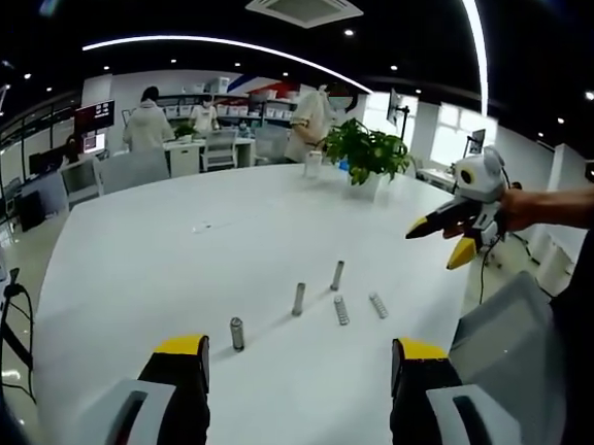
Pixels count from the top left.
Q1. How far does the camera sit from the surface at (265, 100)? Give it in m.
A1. 3.84 m

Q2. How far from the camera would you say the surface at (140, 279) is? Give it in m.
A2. 0.32 m

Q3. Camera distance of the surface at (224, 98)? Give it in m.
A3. 4.75 m

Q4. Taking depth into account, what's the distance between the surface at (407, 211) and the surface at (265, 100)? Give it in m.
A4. 4.00 m

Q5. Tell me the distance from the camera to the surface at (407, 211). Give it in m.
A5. 0.84 m

